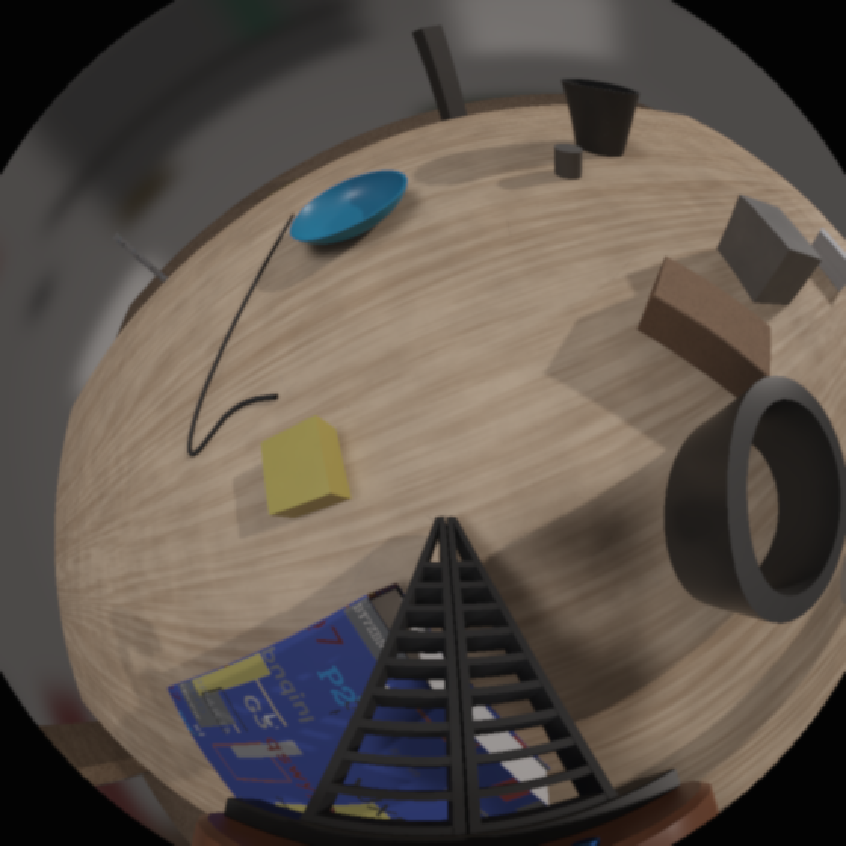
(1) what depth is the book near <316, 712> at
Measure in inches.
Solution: 3.1 inches
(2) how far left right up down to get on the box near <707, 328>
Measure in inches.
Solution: 4.9 inches right / 3.6 inches up
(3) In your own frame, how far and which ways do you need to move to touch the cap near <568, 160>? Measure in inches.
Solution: 4.6 inches right / 9.1 inches up / 6.0 inches forward
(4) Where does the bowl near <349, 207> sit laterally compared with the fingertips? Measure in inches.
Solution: 3.3 inches left
